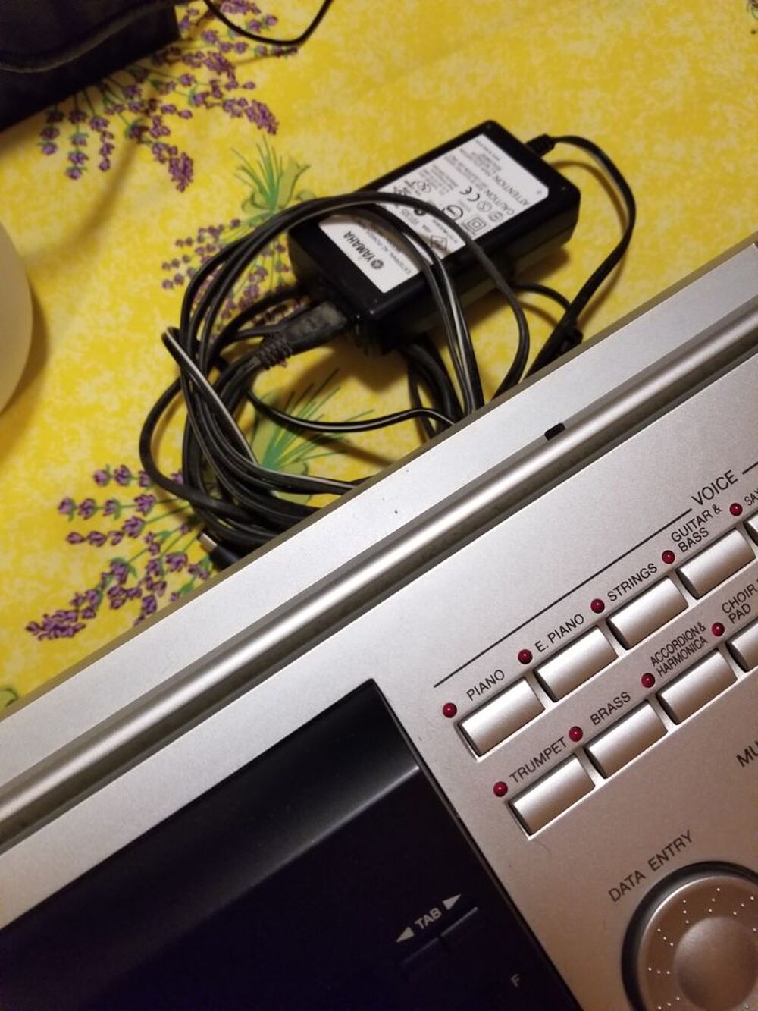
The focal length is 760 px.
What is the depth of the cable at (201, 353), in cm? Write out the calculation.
Edges: (140, 464), (616, 164)
Actual size: about 22.9 cm
Apparent size = sqrt((616 - 140)^2 + (464 - 164)^2) = 563 px
Depth = focal length * actual size / apparent size = 760 * 22.9 / 563 = 30.9 cm
